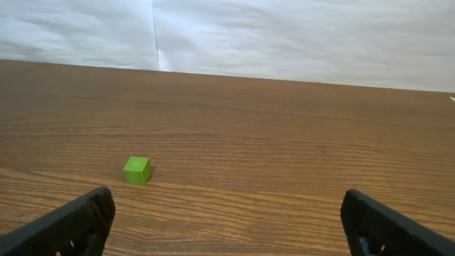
<question>what is distance of the green cube to the camera
In centimetres, please. Tell me briefly.</question>
<answer>About 31.0 centimeters from the camera.</answer>
<question>Does aligning the hand with the green cube involve moving right? (yes/no)</question>
<answer>no</answer>
